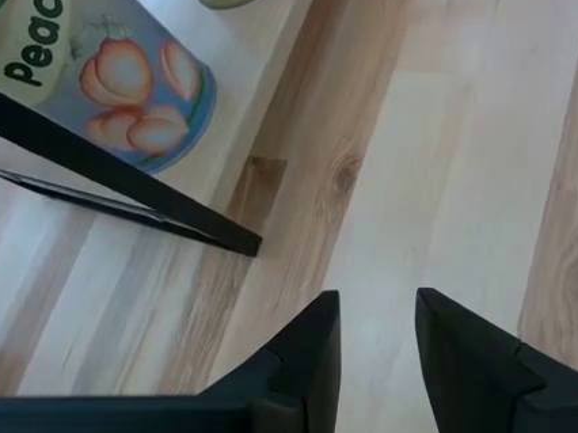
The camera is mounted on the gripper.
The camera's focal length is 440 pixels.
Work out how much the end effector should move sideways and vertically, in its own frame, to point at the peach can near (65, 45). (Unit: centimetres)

Shift 10.3 centimetres left and 6.5 centimetres up.

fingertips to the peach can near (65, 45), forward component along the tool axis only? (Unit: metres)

The peach can near (65, 45): 0.064 metres.

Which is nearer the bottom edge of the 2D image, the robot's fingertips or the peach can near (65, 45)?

The robot's fingertips are closer to the bottom edge than the peach can near (65, 45).

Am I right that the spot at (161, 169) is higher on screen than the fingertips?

Yes.

